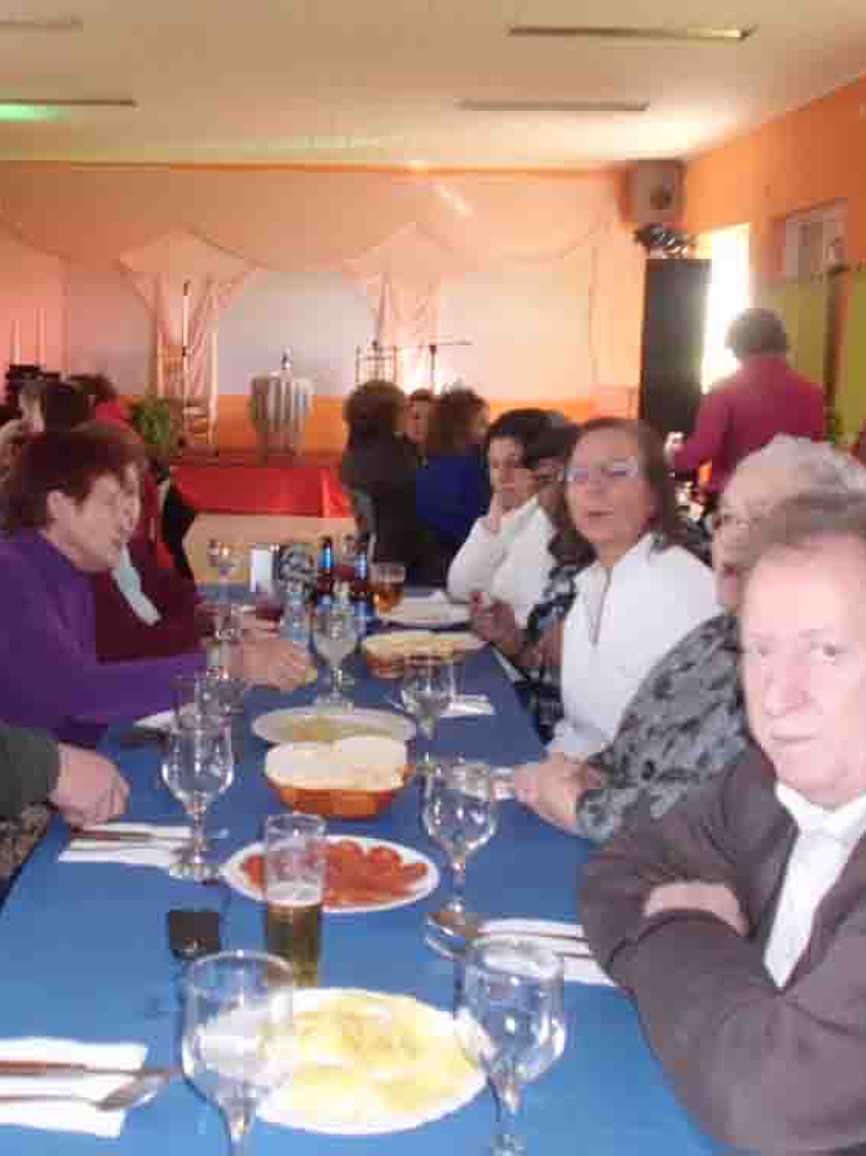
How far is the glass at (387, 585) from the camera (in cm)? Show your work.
Edge pixels: (387, 562), (387, 612)
Actual span ~ 11.4 cm
Span in the image = 612 - 562 = 50 px
Focal length ~ 1470 px
Depth = focal length * actual span / span in the image = 1470 * 11.4 / 50 = 335.2 cm
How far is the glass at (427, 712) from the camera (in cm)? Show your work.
Edge pixels: (431, 654), (421, 774)
Actual span ~ 17.1 cm
Span in the image = sqrt((431 - 421)**2 + (774 - 654)**2) = 120 px
Depth = focal length * actual span / span in the image = 1470 * 17.1 / 120 = 209.5 cm
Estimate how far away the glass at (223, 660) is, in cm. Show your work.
Edge pixels: (226, 603), (231, 717)
Actual span ~ 18.7 cm
Span in the image = sqrt((231 - 226)**2 + (717 - 603)**2) = 114 px
Depth = focal length * actual span / span in the image = 1470 * 18.7 / 114 = 241.1 cm
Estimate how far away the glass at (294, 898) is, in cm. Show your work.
Edge pixels: (298, 813), (298, 984)
Actual span ~ 16.2 cm
Span in the image = 984 - 813 = 171 px
Depth = focal length * actual span / span in the image = 1470 * 16.2 / 171 = 139.3 cm
